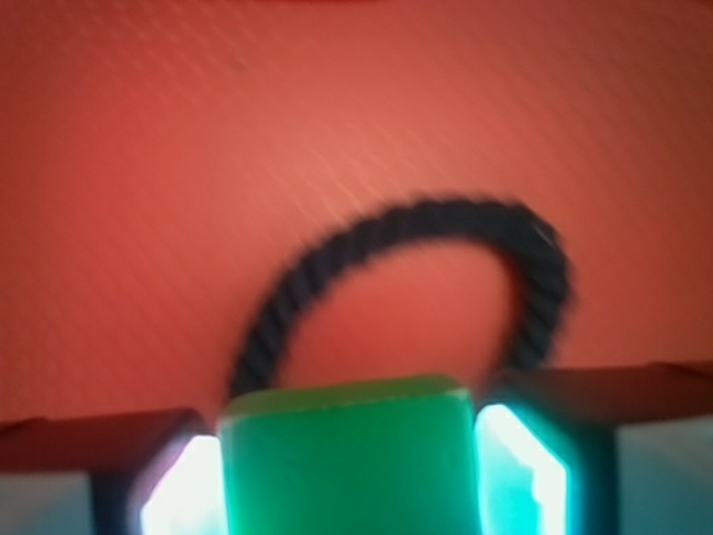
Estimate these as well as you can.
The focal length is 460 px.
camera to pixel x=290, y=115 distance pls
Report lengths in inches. I'd estimate 7 inches.
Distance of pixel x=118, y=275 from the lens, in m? It's about 0.17 meters away.
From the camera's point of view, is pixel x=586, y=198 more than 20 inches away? no
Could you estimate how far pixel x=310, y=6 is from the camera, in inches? Maybe 7 inches.
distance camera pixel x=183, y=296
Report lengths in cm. Depth: 17 centimeters.
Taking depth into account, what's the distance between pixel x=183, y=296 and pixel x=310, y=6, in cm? Straight line: 12 centimeters.
